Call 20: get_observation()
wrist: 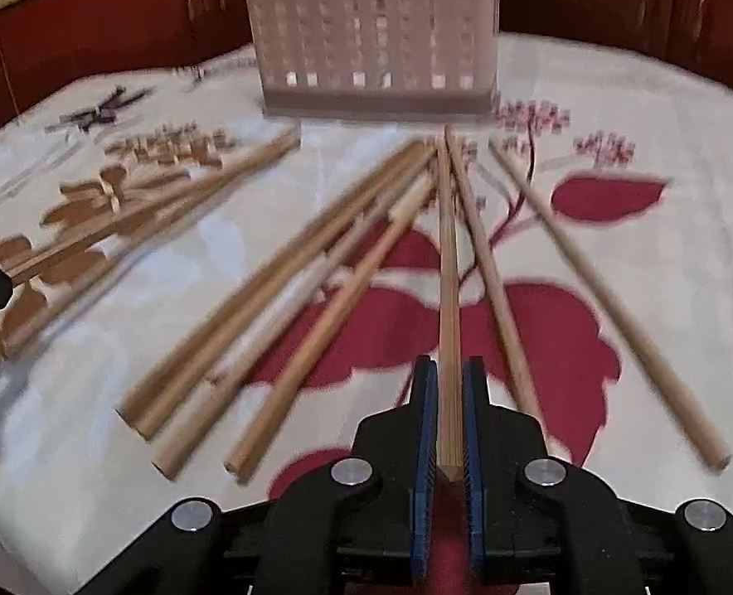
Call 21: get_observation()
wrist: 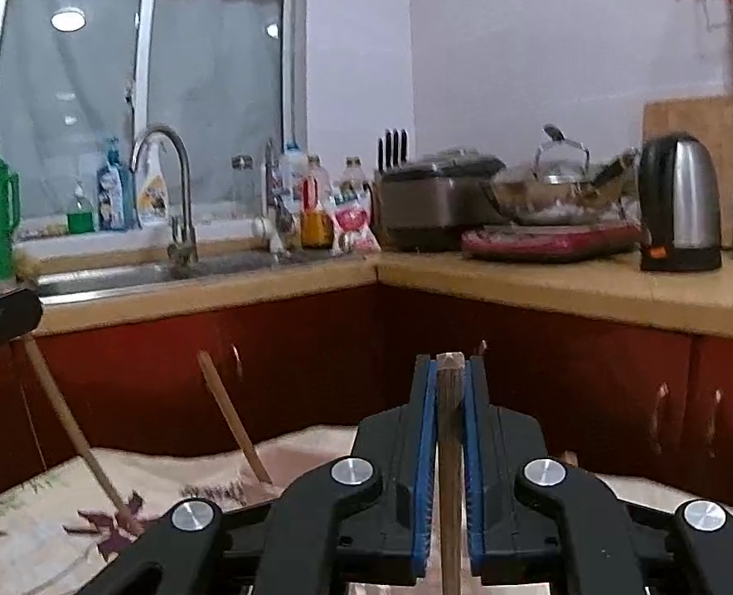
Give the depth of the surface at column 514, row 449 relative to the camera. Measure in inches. 3.5 inches
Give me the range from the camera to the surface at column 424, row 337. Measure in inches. 40.9 inches
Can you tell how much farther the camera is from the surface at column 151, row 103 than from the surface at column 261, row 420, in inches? 19.1 inches
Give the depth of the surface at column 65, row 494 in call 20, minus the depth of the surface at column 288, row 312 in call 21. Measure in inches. -34.9 inches
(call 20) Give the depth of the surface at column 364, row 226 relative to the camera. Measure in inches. 10.1 inches
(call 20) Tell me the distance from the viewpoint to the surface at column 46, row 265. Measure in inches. 10.7 inches
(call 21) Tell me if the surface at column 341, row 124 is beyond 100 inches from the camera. no
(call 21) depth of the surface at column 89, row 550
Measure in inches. 17.7 inches
